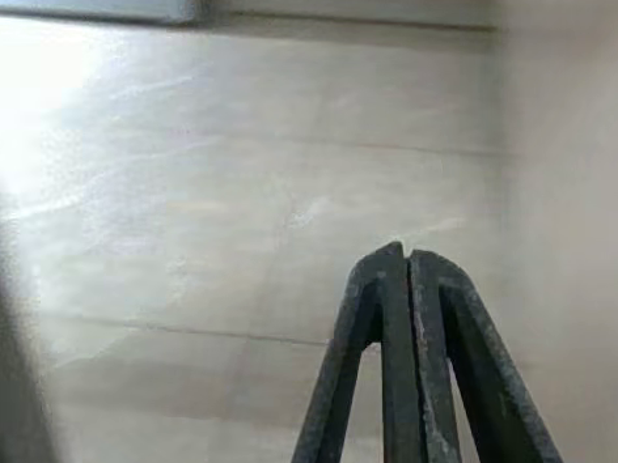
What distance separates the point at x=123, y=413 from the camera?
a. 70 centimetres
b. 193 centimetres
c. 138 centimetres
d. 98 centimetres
d

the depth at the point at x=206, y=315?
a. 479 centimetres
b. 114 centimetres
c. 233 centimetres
b

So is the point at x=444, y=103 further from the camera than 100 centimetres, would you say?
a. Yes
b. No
a

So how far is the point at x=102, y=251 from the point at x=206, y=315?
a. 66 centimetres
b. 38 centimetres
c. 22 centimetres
c

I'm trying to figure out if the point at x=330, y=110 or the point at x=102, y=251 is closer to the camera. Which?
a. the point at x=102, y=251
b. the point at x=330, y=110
a

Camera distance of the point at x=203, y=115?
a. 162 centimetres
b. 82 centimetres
a

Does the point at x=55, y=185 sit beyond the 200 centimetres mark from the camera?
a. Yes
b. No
b

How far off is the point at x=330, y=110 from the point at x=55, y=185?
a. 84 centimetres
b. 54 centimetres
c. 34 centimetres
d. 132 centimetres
b

